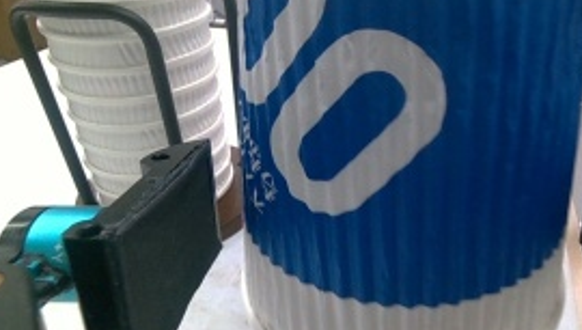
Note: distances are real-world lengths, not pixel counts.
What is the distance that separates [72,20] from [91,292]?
0.17 metres

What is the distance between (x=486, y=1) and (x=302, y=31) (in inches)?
1.08

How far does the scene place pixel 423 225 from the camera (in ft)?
0.24

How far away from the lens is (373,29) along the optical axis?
0.07m

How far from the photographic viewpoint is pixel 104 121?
236 mm

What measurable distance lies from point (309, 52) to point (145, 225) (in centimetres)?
3.7

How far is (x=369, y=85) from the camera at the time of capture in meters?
0.07

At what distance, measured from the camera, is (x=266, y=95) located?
0.265ft

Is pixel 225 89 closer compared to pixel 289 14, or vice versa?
pixel 289 14

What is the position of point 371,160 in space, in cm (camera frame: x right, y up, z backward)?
(1.3, 0.1, -7.3)

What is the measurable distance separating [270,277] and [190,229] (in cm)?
1.8

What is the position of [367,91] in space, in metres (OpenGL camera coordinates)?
(0.012, 0.011, -0.070)

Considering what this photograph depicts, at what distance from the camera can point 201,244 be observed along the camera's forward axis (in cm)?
9.9

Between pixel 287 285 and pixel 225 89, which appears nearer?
pixel 287 285

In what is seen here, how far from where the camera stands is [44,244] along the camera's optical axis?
0.260ft

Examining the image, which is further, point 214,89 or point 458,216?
point 214,89

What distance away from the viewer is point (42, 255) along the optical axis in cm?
7.8

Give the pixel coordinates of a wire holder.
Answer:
[82,9]
